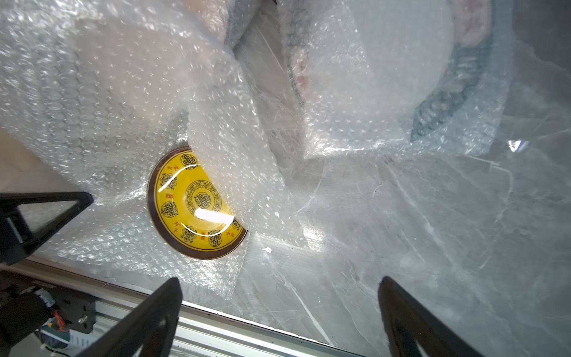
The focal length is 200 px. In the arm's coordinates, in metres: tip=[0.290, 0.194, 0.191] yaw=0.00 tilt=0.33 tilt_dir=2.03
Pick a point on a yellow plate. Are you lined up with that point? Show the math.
Yellow plate: pixel (197, 225)
Spot straight below the gripper: (302, 191)
Error right in the picture ~ -0.148 m
Error up in the picture ~ -0.050 m
Picture right, in the arm's axes = (cos(yaw), sin(yaw)) = (cos(0.00), sin(0.00)) = (1.000, 0.000)
Picture up, in the arm's axes = (-sin(yaw), cos(yaw)) = (0.000, 1.000)
Move = error right * picture right + error up * picture up = -0.148 * (1.000, 0.000) + (-0.050) * (0.000, 1.000) = (-0.148, -0.050) m
New position = tip + move = (0.290, 0.194) + (-0.148, -0.050) = (0.142, 0.144) m
Length of the move = sqrt((-0.148)**2 + (-0.050)**2) = 0.156 m
Lined up (within 0.02 m)? 0.156 >= 0.02, so no
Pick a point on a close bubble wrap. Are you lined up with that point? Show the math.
Close bubble wrap: pixel (108, 67)
Spot straight below the gripper: (302, 191)
Error right in the picture ~ -0.138 m
Error up in the picture ~ 0.113 m
Picture right, in the arm's axes = (cos(yaw), sin(yaw)) = (cos(0.00), sin(0.00)) = (1.000, 0.000)
Picture up, in the arm's axes = (-sin(yaw), cos(yaw)) = (0.000, 1.000)
Move = error right * picture right + error up * picture up = -0.138 * (1.000, 0.000) + 0.113 * (0.000, 1.000) = (-0.138, 0.113) m
New position = tip + move = (0.290, 0.194) + (-0.138, 0.113) = (0.152, 0.307) m
Length of the move = sqrt((-0.138)**2 + 0.113**2) = 0.178 m
Lined up (within 0.02 m)? 0.178 >= 0.02, so no
